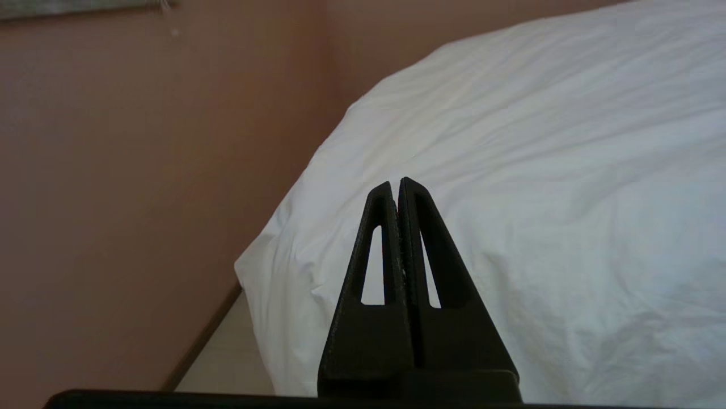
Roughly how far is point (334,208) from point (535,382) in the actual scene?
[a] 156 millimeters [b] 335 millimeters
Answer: b
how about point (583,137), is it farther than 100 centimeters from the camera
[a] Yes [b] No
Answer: b
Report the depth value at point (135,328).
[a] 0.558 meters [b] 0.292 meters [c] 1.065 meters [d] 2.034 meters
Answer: c
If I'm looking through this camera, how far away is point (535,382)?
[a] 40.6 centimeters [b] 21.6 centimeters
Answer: a
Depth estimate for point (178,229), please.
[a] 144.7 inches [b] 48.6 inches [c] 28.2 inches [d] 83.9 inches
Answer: b
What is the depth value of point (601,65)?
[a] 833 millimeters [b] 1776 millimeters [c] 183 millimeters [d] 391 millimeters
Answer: a
